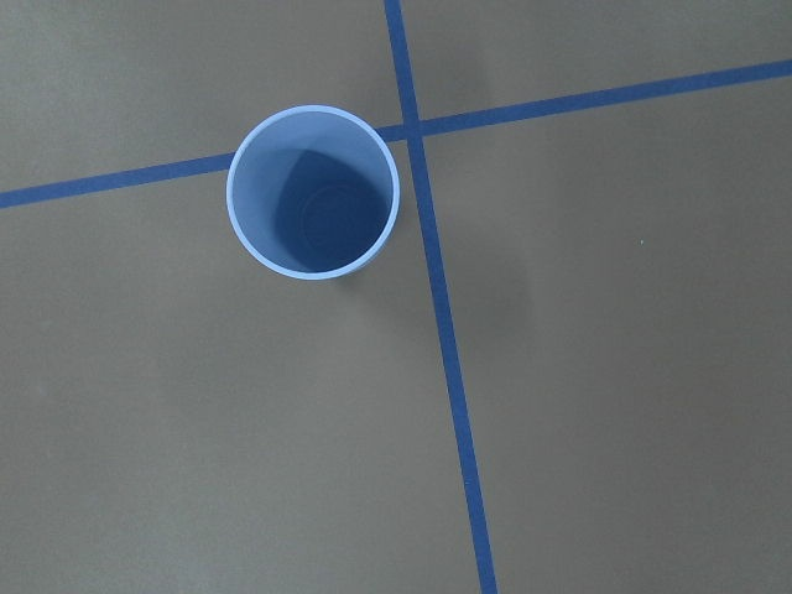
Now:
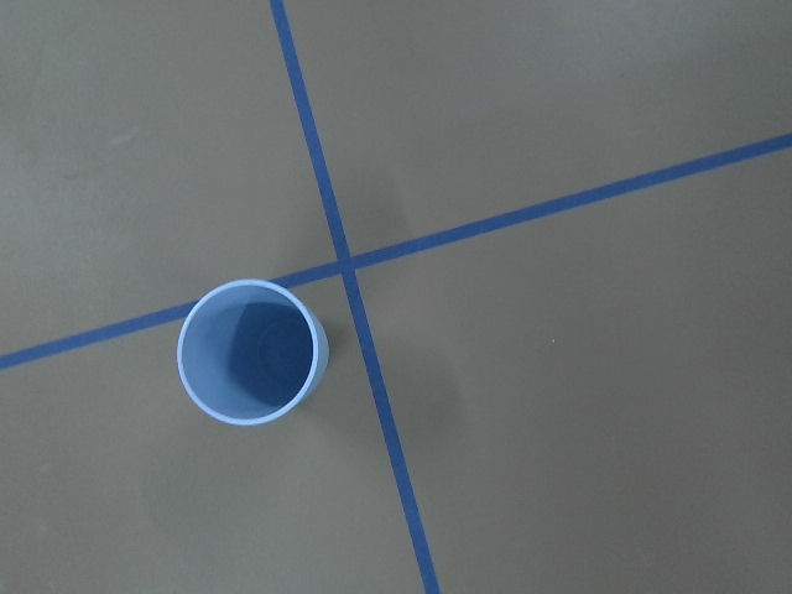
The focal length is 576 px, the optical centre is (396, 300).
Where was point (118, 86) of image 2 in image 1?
out of view
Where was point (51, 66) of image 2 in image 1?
out of view
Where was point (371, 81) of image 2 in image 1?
out of view
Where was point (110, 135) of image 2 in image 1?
out of view
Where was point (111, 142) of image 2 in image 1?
out of view
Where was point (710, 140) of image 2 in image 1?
out of view
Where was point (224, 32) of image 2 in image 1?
out of view
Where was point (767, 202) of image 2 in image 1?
out of view
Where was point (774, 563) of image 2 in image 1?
out of view
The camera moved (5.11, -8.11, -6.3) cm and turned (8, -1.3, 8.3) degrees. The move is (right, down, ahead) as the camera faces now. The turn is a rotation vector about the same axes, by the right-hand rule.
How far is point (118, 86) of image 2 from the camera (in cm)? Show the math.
Match in image 1: out of view, so can't triangulate
Depth by eye: about 44.3 cm
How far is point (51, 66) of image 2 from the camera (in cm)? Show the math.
Match in image 1: out of view, so can't triangulate
Depth by eye: about 44.9 cm
